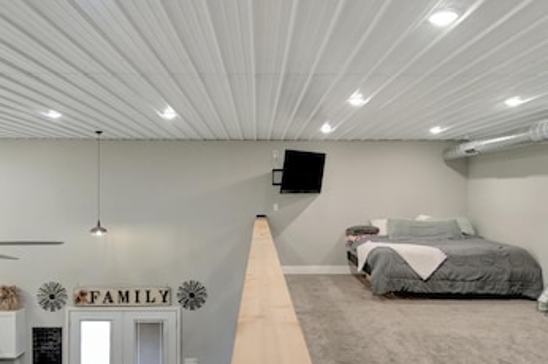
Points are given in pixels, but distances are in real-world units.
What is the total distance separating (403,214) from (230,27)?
5.22 m

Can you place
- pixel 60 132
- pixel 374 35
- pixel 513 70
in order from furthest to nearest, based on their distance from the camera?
pixel 60 132 > pixel 513 70 > pixel 374 35

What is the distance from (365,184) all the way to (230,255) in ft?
7.59

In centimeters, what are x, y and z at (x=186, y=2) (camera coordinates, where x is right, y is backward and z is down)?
(-38, -200, -78)

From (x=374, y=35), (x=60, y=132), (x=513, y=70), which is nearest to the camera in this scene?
(x=374, y=35)

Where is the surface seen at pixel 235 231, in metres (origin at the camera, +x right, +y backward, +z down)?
(-0.59, -6.73, 0.77)

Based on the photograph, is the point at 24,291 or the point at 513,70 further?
the point at 24,291

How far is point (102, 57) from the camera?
273 centimetres

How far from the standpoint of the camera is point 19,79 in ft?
10.5

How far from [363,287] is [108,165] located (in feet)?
13.5

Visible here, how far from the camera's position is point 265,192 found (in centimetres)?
680

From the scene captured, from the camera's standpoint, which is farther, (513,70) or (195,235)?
(195,235)

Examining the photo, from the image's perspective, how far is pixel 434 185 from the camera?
6.90 metres

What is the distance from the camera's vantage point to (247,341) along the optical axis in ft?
4.54

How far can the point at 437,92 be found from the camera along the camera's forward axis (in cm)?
362

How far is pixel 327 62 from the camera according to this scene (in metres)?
2.85

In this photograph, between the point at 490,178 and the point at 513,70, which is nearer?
the point at 513,70

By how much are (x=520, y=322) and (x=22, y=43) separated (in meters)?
4.53

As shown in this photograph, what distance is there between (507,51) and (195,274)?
205 inches

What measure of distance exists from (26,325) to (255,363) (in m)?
6.52

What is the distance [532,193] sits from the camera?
5.39m

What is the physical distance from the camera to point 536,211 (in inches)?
209

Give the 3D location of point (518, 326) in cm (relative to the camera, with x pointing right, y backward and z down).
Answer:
(221, -399, 131)
